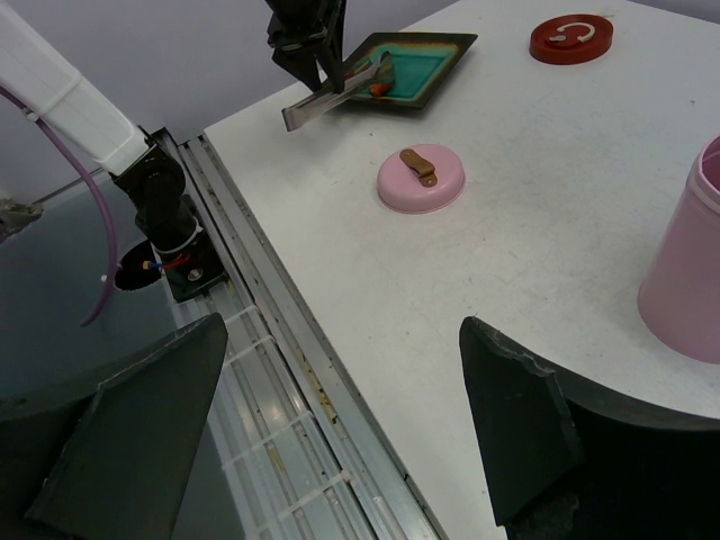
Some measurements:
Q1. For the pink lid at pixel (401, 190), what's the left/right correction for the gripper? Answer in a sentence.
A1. Compared with the fingertips, the pink lid at pixel (401, 190) sits off to the side by 53 millimetres to the right.

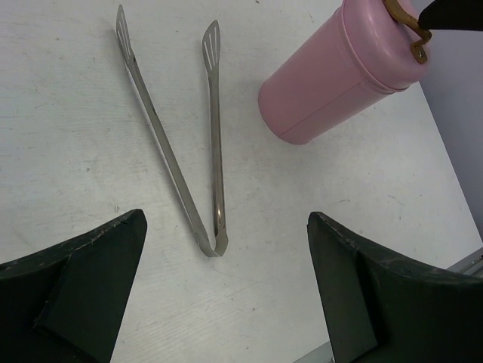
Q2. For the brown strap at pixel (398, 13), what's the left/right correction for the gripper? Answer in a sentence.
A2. Compared with the fingertips, the brown strap at pixel (398, 13) sits off to the side by 149 millimetres to the right.

